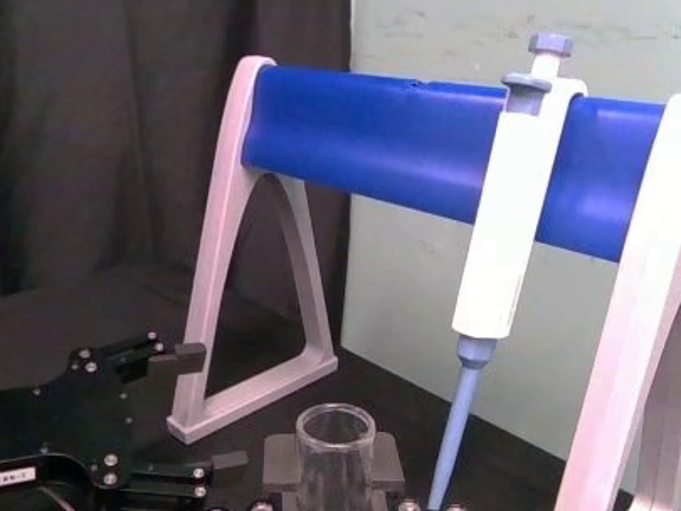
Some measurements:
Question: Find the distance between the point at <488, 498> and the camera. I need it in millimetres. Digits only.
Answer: 463

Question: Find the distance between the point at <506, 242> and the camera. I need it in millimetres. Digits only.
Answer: 300

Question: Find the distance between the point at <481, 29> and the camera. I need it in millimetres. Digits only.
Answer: 779

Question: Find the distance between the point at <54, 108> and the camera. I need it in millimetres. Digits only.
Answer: 702

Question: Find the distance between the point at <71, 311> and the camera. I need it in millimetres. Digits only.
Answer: 693

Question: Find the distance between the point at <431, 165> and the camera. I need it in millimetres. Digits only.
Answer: 361

